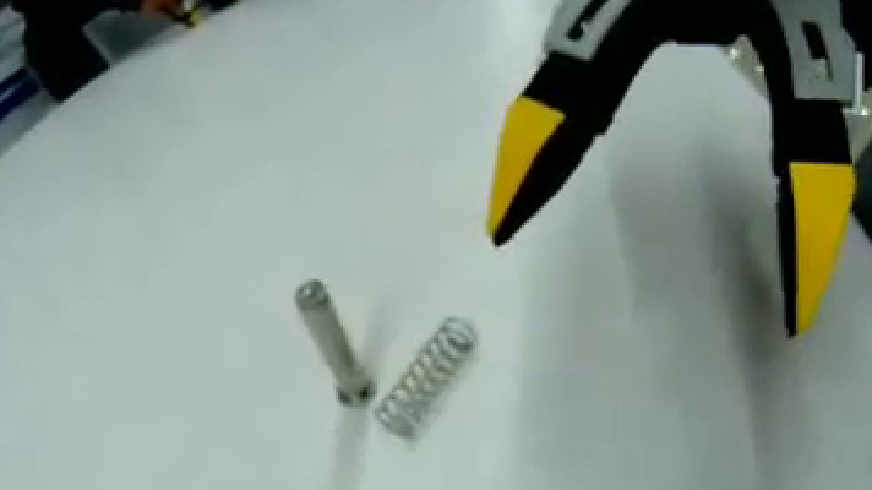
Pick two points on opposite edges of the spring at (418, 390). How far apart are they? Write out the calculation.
Actual span: about 5.5 cm
Edges: (389, 430), (469, 322)
Span in pixels = sqrt((469 - 389)^2 + (430 - 322)^2) = 134 px
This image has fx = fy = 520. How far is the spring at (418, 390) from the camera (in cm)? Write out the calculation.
Depth = focal length * actual span / span in pixels = 520 * 5.5 / 134 = 21.3 cm
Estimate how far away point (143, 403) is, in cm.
21.9
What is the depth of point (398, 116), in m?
0.392
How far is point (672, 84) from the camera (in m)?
0.382
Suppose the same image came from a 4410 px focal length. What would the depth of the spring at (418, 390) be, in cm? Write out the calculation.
Depth = focal length * actual span / span in pixels = 4410 * 5.5 / 134 = 181.0 cm
